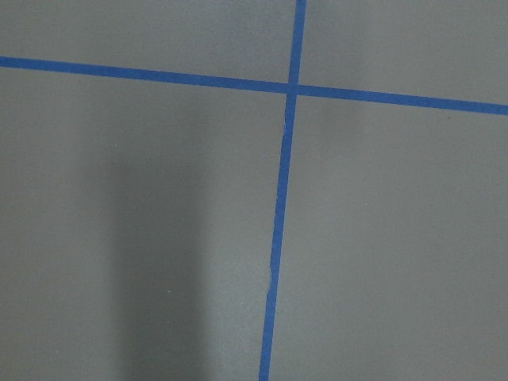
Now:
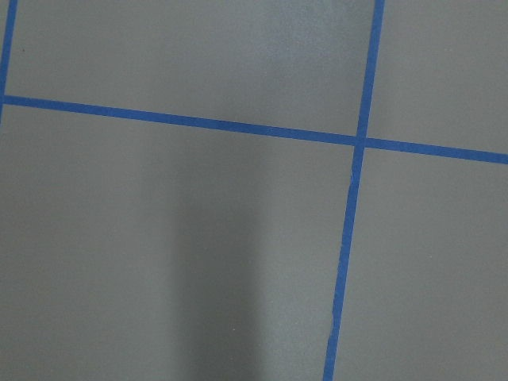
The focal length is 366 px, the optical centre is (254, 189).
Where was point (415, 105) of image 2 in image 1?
[346, 51]
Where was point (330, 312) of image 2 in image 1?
[268, 266]
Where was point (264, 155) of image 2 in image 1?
[193, 107]
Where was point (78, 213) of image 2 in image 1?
out of view
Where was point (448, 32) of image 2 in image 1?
out of view
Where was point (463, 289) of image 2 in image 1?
[397, 235]
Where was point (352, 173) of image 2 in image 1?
[285, 122]
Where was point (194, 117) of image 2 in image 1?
[115, 67]
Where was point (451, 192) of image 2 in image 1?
[383, 138]
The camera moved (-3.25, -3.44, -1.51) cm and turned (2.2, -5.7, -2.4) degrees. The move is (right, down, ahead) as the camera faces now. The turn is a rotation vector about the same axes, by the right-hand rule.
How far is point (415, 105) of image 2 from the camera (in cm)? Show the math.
In image 1: (346, 51)
Lens distortion: small
With the camera's turn undone = (346, 51) rotated by (-2.2, 5.7, 2.4) degrees = (390, 68)
Disparity in y = 68 - 105 = -37 px
Pixels from centre = 68 - 189 = -121 px
Depth = (focal length * move down - pixels from centre * move ahead) / disparity = (366 * (-3.44) - (-121) * (-1.51)) / (-37) = (-1259.04 - 182.71) / (-37) = -1441.75 / (-37) = 39.0 cm
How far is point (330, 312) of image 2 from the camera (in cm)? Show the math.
In image 1: (268, 266)
Lens distortion: small
With the camera's turn undone = (268, 266) rotated by (-2.2, 5.7, 2.4) degrees = (301, 283)
Disparity in x = 301 - 330 = -29 px
Pixels from centre = 301 - 254 = 47 px
Depth = (focal length * move right - pixels from centre * move ahead) / disparity = (366 * (-3.25) - 47 * (-1.51)) / (-29) = (-1189.5 - (-70.97)) / (-29) = -1118.53 / (-29) = 38.6 cm
